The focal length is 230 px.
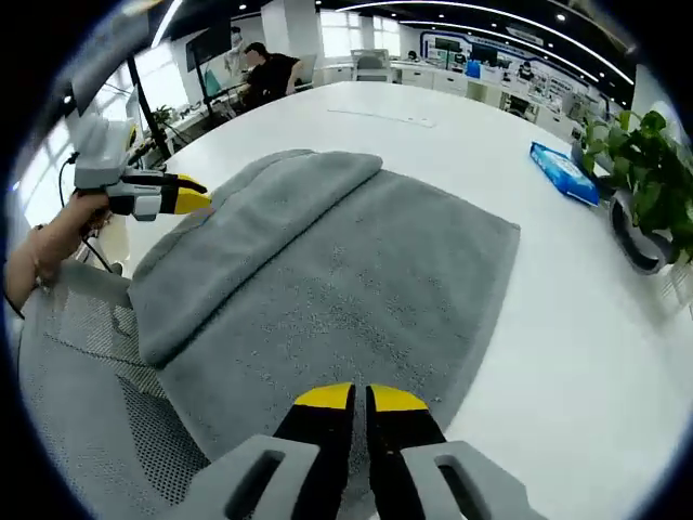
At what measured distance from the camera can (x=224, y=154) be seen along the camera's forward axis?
39.3 centimetres

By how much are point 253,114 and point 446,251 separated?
33.18 inches

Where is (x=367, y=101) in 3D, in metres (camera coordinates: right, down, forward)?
(0.036, -0.535, 0.550)

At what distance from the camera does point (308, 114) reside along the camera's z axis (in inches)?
19.56

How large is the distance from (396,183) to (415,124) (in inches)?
10.65

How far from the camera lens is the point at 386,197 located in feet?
0.799

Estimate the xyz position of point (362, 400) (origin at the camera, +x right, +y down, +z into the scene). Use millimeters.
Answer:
(4, 80, 131)

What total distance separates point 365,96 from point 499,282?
0.749 meters

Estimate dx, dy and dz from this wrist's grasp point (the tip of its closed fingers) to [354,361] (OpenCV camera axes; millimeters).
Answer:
(-12, 2, 19)

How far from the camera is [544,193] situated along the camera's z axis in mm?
256

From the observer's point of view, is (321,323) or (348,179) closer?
(321,323)

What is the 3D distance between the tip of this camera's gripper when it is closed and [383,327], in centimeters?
3.7

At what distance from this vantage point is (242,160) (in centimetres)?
34.9

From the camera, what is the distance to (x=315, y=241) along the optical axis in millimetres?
211

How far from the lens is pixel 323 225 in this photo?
0.729ft

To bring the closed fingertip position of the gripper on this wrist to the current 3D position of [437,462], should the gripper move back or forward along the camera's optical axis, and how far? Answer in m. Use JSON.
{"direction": "back", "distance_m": 0.081}

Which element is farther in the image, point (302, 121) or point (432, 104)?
point (432, 104)

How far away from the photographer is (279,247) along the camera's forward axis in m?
0.205

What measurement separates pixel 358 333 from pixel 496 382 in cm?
10.8

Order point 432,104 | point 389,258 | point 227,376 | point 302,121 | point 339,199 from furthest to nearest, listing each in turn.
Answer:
point 432,104, point 302,121, point 339,199, point 389,258, point 227,376

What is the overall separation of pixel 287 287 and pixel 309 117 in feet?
1.676

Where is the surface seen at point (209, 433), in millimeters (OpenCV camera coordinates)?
(-108, 117, 112)

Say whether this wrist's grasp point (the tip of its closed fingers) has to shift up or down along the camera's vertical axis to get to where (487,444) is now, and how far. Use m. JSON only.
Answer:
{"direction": "down", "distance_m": 0.058}

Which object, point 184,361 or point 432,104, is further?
point 432,104

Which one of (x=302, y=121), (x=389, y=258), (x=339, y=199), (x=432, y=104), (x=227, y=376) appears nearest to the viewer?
(x=227, y=376)

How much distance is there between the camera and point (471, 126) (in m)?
0.418

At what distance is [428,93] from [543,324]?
92.9 centimetres
